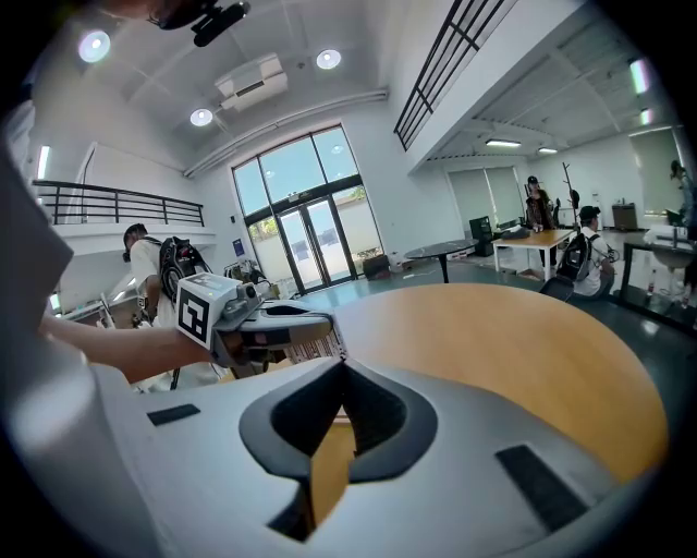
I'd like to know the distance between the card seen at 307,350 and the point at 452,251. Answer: Roughly 1.49 metres.
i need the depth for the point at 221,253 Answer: That's 3.98 metres.
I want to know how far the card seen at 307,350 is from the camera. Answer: Close to 0.20 metres.
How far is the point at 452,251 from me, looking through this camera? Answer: Looks like 1.27 metres.
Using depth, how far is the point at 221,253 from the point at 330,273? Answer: I get 3.15 metres.
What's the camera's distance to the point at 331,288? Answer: 4.22 metres from the camera.
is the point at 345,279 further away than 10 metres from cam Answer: No
